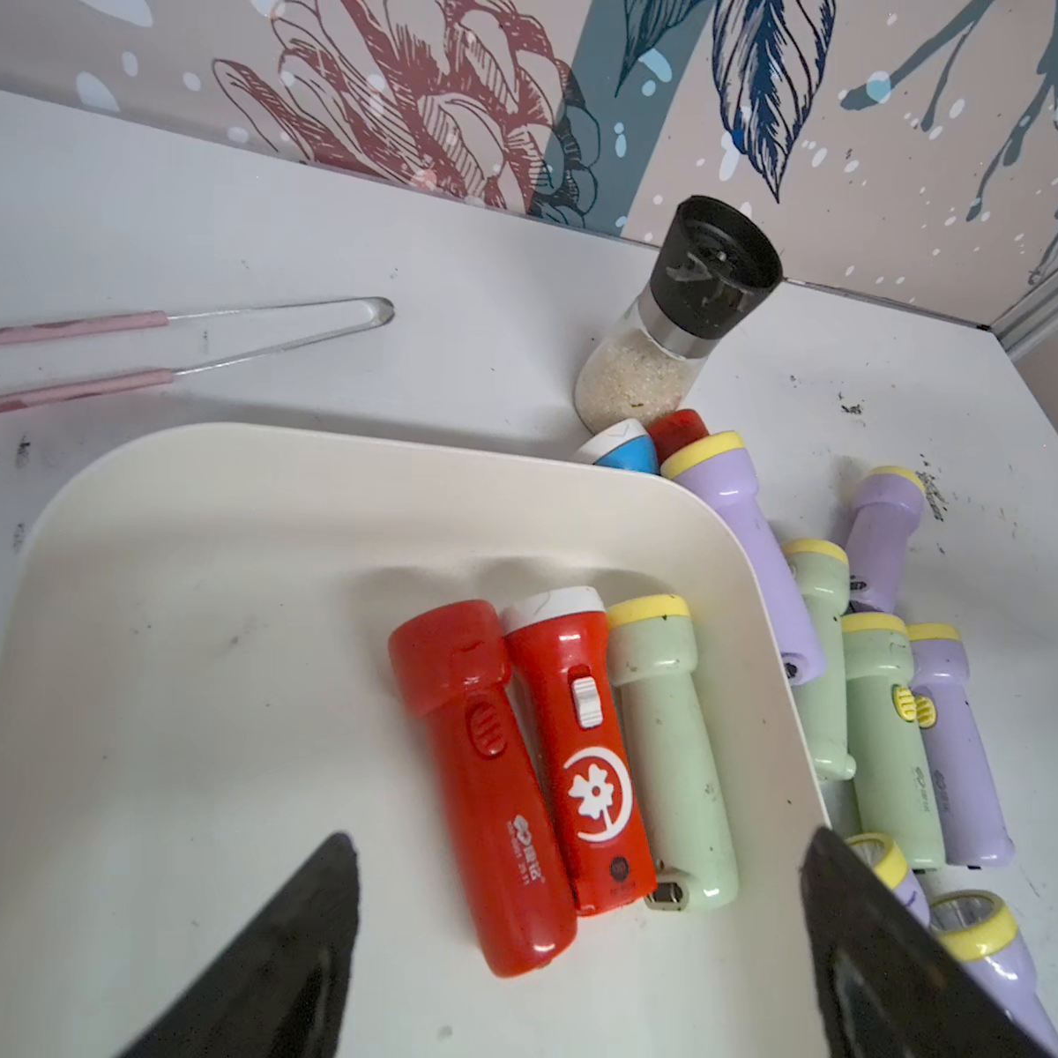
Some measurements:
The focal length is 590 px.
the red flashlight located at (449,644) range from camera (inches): 8.8
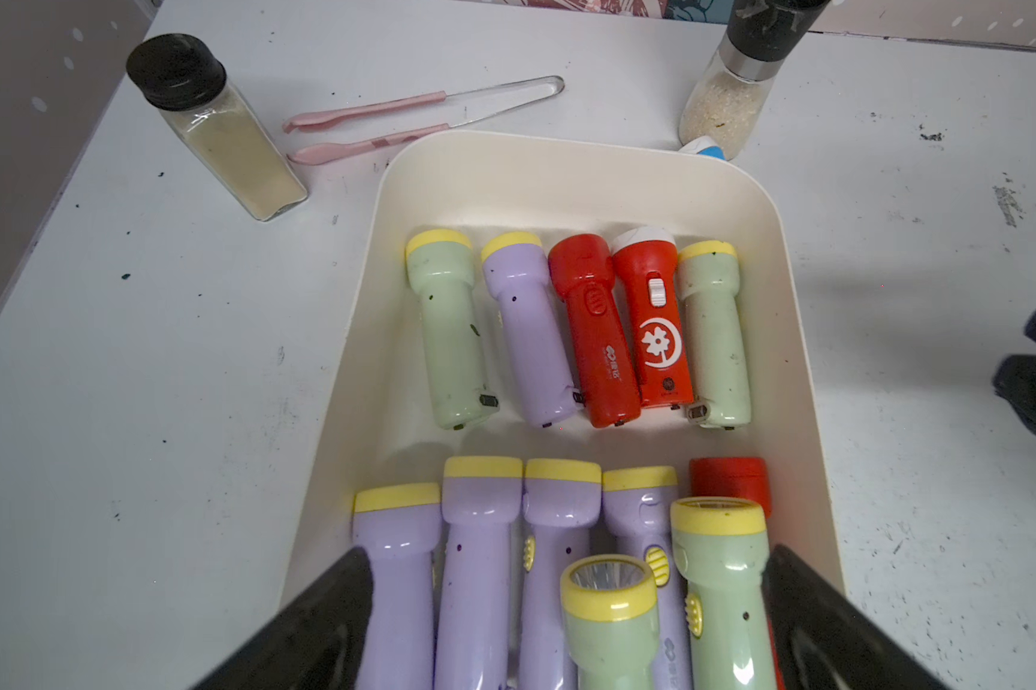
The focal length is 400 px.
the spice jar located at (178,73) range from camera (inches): 8.9
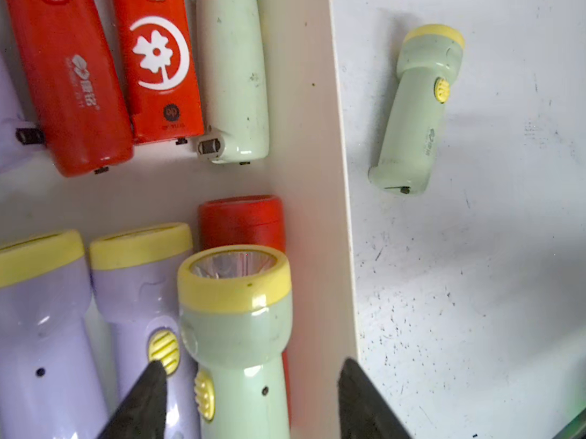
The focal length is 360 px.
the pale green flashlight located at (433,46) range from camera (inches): 10.5
